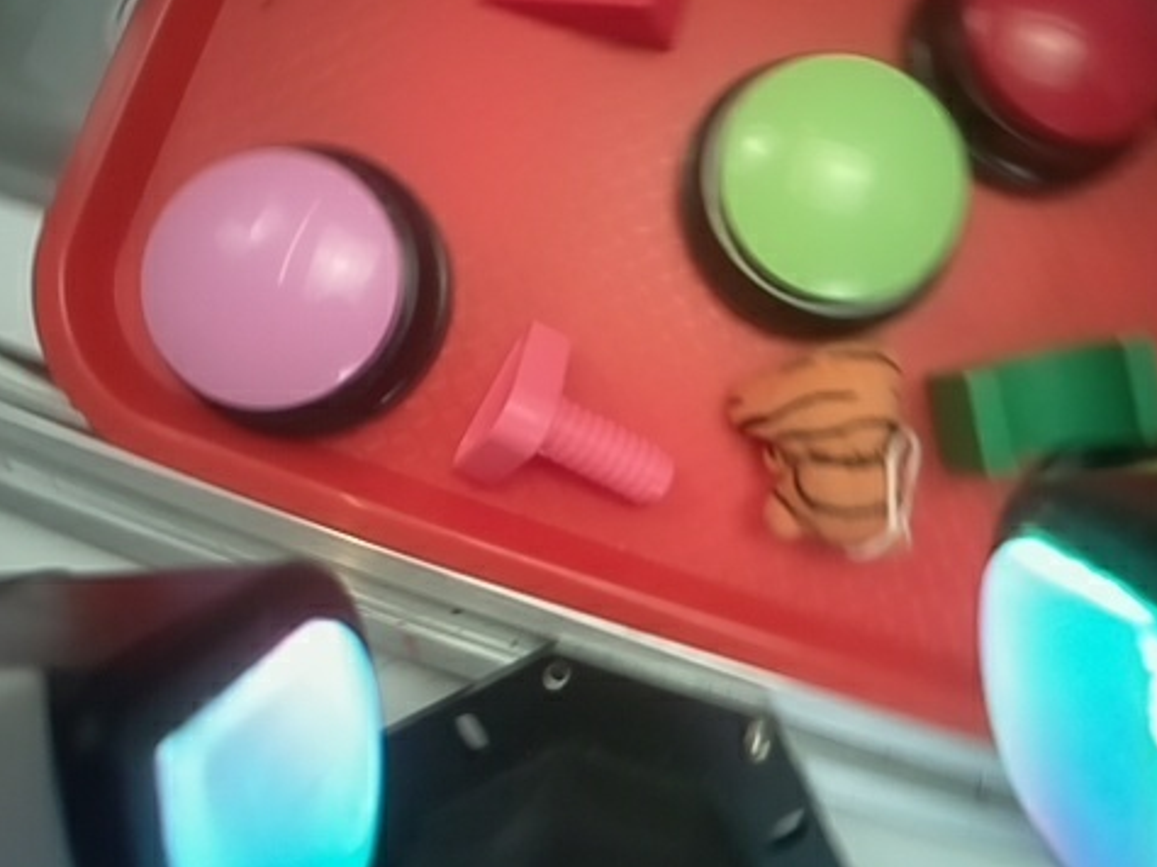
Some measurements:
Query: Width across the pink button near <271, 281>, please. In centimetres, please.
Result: 6.8cm
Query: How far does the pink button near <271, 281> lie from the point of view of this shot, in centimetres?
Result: 20.2cm
